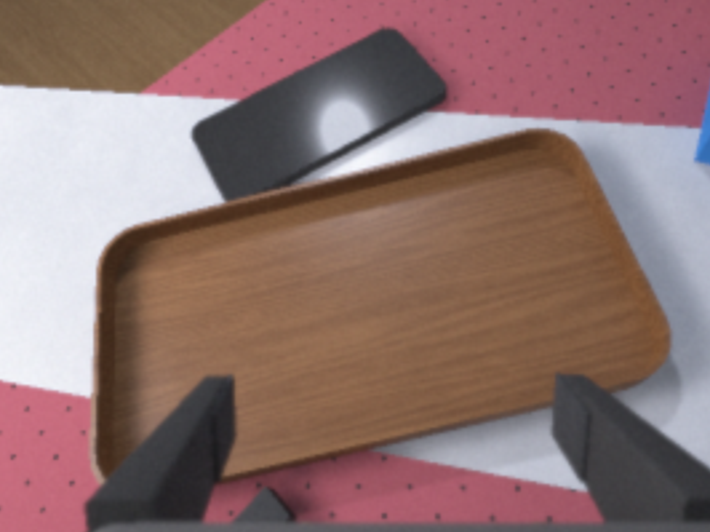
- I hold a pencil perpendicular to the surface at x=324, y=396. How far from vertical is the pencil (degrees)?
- 0°
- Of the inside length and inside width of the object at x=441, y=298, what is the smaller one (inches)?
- 5.5 inches
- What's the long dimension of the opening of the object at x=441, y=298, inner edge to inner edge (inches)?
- 10.6 inches
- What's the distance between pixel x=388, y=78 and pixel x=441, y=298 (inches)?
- 6.0 inches
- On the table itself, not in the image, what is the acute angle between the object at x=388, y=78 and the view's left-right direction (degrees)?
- 29°
